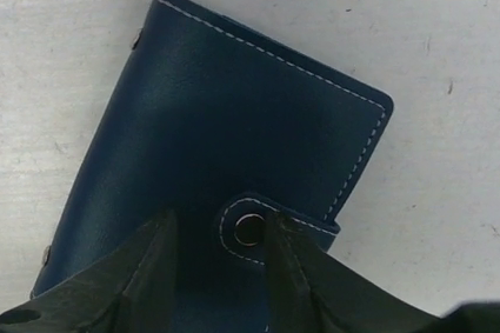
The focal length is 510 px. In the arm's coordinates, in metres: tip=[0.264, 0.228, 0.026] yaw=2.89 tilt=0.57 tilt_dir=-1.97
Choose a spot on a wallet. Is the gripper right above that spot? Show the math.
Wallet: at (238, 134)
Going straight down, the gripper lands at: (218, 220)
Offset right in the picture ~ 0.006 m
Offset up in the picture ~ 0.025 m
Picture right, in the arm's axes = (cos(yaw), sin(yaw)) = (cos(2.89), sin(2.89)) = (-0.969, 0.249)
Picture up, in the arm's axes = (-sin(yaw), cos(yaw)) = (-0.249, -0.969)
Move = offset right * picture right + offset up * picture up = 0.006 * (-0.969, 0.249) + 0.025 * (-0.249, -0.969) = (-0.012, -0.023) m
Goal = tip + move = (0.264, 0.228) + (-0.012, -0.023) = (0.252, 0.205) m
Distance to move = sqrt((-0.012)**2 + (-0.023)**2) = 0.026 m
Lined up (within 0.02 m)? 0.026 >= 0.02, so no
